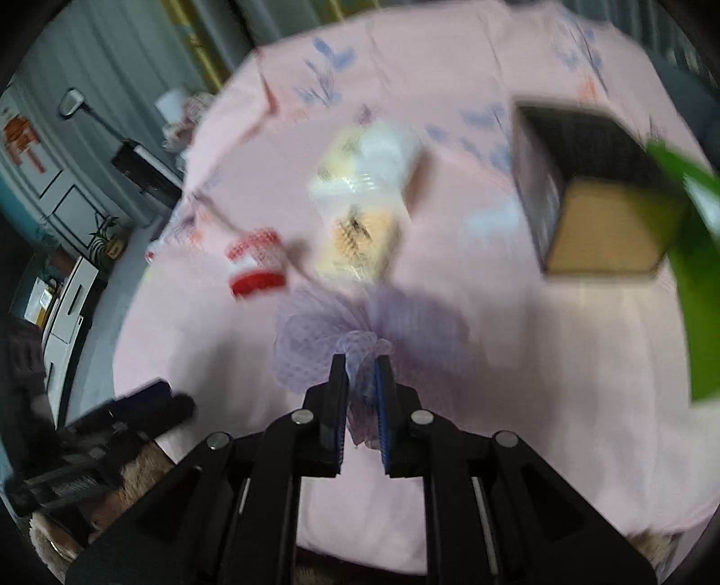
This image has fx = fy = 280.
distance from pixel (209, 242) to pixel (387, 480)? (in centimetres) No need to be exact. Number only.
33

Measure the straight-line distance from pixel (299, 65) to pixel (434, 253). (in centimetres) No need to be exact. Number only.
58

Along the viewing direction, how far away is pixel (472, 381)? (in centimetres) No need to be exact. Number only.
16

